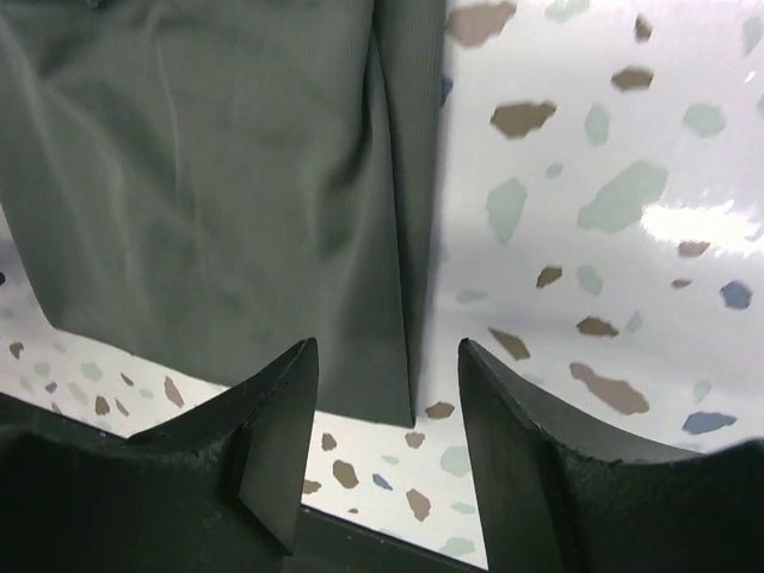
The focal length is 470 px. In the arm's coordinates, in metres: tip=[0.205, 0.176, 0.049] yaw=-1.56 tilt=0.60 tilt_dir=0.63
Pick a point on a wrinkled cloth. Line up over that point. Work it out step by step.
Wrinkled cloth: at (219, 164)
Going straight down, the gripper lands at: (423, 305)
Gap right in the image ≈ -0.085 m
Gap up in the image ≈ 0.049 m
Image right, in the arm's axes = (cos(yaw), sin(yaw)) = (cos(-1.56), sin(-1.56)) = (0.011, -1.000)
Image up, in the arm's axes = (-sin(yaw), cos(yaw)) = (1.000, 0.011)
Move = gap right × image right + gap up × image up = -0.085 × (0.011, -1.000) + 0.049 × (1.000, 0.011) = (0.048, 0.086) m
New position = tip + move = (0.205, 0.176) + (0.048, 0.086) = (0.253, 0.262) m
Distance to move = √(0.048² + 0.086²) = 0.098 m
Lined up before the move (within 0.02 m)? 0.098 ≥ 0.02, so no
